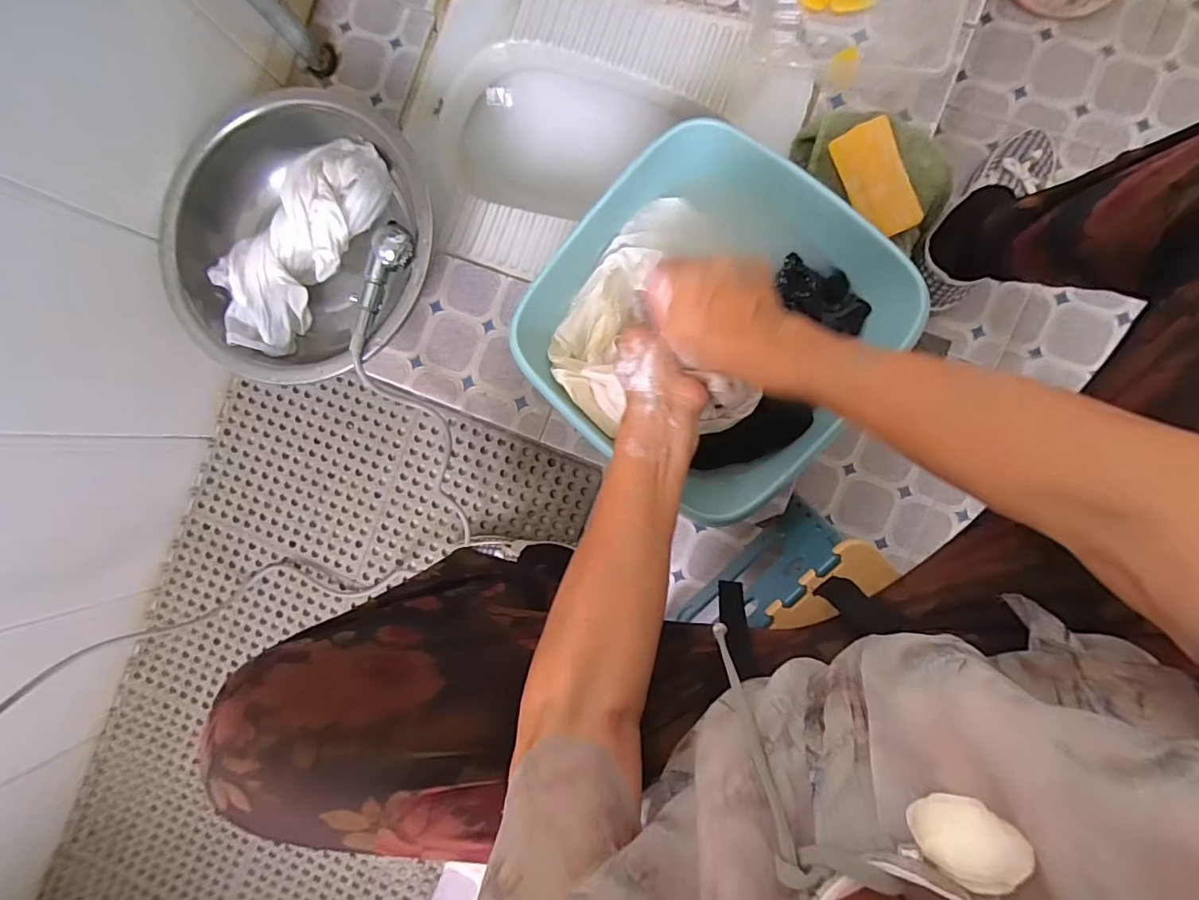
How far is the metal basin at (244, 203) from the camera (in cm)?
61.8
